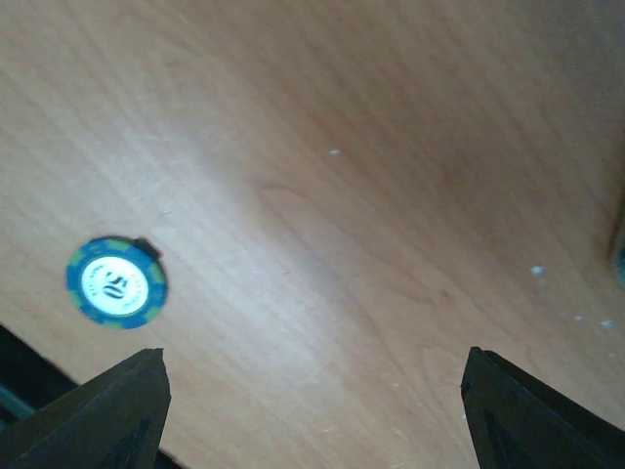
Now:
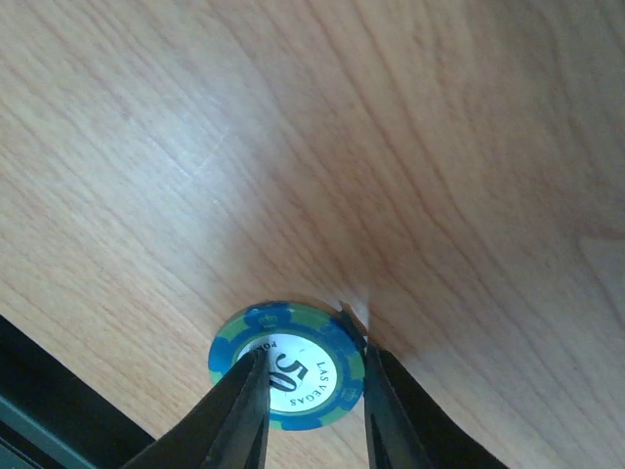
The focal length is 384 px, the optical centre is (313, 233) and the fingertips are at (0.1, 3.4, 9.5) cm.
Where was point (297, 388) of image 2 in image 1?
[124, 295]
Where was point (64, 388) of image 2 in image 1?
out of view
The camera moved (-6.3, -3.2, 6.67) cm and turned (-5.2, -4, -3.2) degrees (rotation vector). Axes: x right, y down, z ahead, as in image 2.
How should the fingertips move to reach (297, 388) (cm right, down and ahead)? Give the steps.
Same point in image 1: (124, 295)
Lens distortion: small
With the camera's turn undone = (124, 295) rotated by (5.2, 4, 3.2) degrees = (156, 249)
Parallax in x = 156 - 297 = -141 px
Pixels from centre = 156 - 313 = -157 px
Depth = (focal length * move right - pixels from centre * move ahead) / parallax = (384 * (-6.3) - (-157) * 6.67) / (-141) = (-2419.2 - (-1047.19)) / (-141) = -1372.01 / (-141) = 9.7 cm
Right of the camera = (x - centre x) * depth / focal length = (297 - 313) * 9.7 / 384 = -0.4 cm
Down from the camera = (y - centre y) * depth / focal length = (388 - 233) * 9.7 / 384 = 3.9 cm
From the fingertips = (right, down, depth) - fingertips = (-0.4, 3.9, 9.7) - (0.1, 3.4, 9.5) = (-0.5, 0.5, 0.2) cm
Would the fingertips close on that exact spot? yes
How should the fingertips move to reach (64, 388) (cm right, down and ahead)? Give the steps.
Same point in image 1: out of view, so can't triangulate
Depth by eye ~ 11.7 cm
Right of the camera = (x - centre x) * depth / focal length = (64 - 313) * 11.7 / 384 = -7.6 cm
Down from the camera = (y - centre y) * depth / focal length = (388 - 233) * 11.7 / 384 = 4.7 cm
From the fingertips = (right, down, depth) - fingertips = (-7.6, 4.7, 11.7) - (0.1, 3.4, 9.5) = (-7.7, 1.3, 2.2) cm
Would the fingertips close on that exact spot? no
